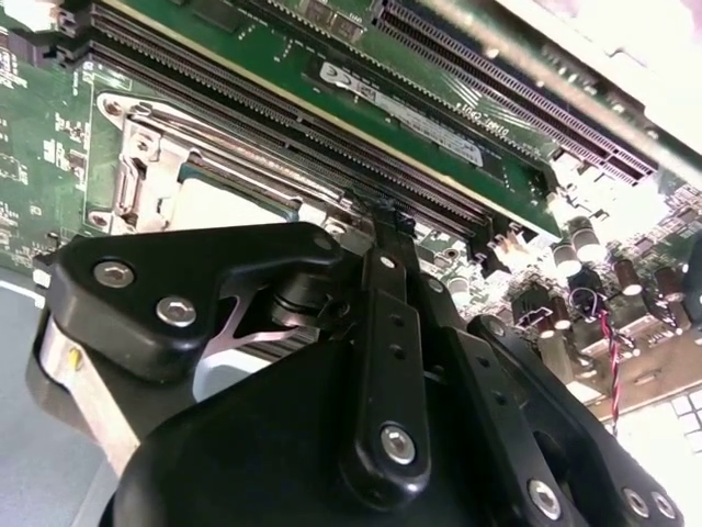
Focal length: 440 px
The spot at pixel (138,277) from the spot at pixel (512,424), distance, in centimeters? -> 7.0 cm.
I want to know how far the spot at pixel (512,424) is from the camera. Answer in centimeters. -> 7.6 cm.
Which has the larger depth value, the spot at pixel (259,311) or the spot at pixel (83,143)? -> The spot at pixel (83,143).
